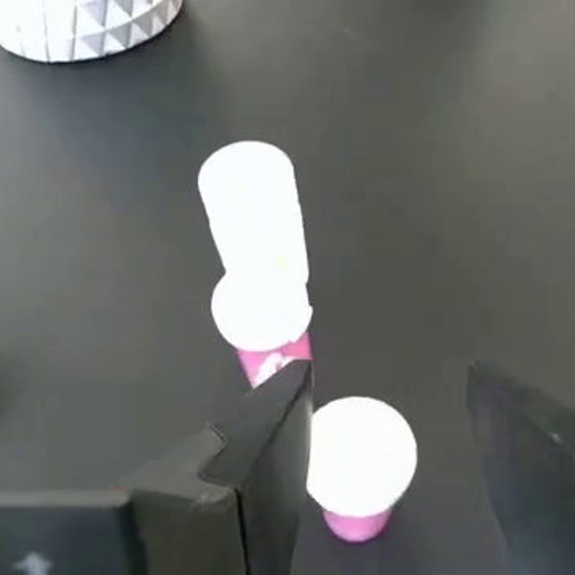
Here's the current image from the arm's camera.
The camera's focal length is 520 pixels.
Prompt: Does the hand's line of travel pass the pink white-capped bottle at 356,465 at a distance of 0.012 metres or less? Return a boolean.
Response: false

